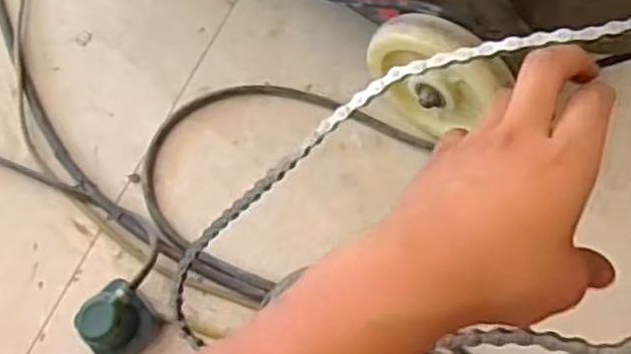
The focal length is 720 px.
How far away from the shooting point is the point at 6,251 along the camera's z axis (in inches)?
35.06

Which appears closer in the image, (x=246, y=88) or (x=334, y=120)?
(x=334, y=120)

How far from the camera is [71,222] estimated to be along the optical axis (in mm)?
903

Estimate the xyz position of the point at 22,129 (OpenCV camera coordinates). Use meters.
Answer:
(-0.389, -0.063, 0.947)

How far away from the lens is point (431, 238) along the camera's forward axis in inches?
11.04

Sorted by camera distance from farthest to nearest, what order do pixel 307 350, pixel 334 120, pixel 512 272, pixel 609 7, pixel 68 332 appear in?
pixel 68 332 → pixel 609 7 → pixel 334 120 → pixel 512 272 → pixel 307 350

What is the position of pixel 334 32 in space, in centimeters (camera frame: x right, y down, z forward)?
(2.8, -20.8, 102.4)

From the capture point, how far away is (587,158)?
316 mm

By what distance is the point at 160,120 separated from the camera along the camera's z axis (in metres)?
0.971

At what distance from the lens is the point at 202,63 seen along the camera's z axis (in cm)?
99.9

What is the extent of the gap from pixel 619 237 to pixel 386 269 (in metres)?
0.696

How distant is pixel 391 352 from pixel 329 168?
66.5 centimetres

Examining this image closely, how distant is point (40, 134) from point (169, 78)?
0.186m

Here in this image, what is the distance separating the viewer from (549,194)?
0.303 metres

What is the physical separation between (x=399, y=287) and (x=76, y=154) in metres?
0.753

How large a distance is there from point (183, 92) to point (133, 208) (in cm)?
17.5

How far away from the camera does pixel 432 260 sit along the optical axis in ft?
0.906

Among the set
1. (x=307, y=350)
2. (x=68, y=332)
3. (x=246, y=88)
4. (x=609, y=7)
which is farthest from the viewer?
(x=246, y=88)

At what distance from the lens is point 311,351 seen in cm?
25.0

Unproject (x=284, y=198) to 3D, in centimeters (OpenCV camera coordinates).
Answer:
(-3.9, 2.6, 90.4)

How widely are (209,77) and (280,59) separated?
10.3 centimetres
